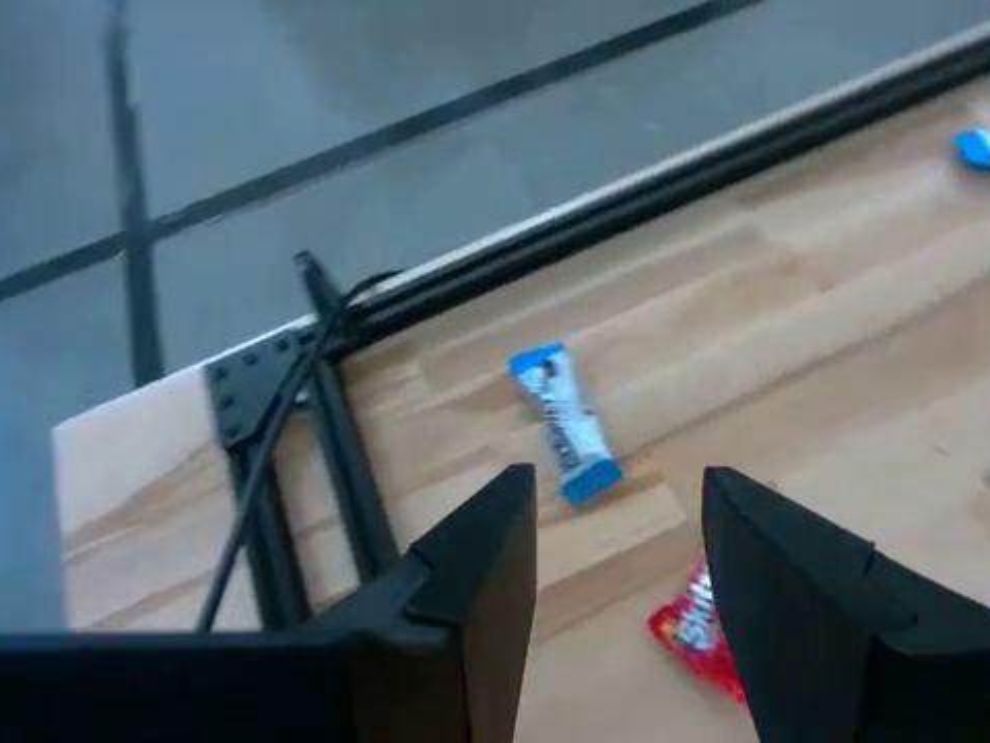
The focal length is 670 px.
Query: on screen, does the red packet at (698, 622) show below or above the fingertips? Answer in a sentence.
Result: In the photo, the red packet at (698, 622) is below the fingertips.
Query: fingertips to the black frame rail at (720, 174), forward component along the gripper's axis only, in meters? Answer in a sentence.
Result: The forward offset of the black frame rail at (720, 174) from the gripper's fingertips along the approach axis is 0.360 m.
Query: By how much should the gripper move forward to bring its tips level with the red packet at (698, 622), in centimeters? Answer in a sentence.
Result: The along-axis distance from the fingertips to the red packet at (698, 622) works out to 16.3 cm.
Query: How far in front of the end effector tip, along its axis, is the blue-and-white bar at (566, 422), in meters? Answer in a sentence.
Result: To be level with the blue-and-white bar at (566, 422), the gripper must still advance 0.239 m.
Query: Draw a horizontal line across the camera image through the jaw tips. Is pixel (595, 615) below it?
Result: Yes.
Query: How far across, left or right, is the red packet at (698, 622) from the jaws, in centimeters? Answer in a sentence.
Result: Lining my fingers up with the red packet at (698, 622) takes a sideways move of 5.5 cm right.
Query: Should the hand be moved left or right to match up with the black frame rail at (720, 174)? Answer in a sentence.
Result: To line up with the black frame rail at (720, 174), the gripper must shift right.
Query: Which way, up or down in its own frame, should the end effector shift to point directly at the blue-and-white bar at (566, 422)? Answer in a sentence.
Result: For pointing at the blue-and-white bar at (566, 422), the required vertical shift in the tool frame is down.
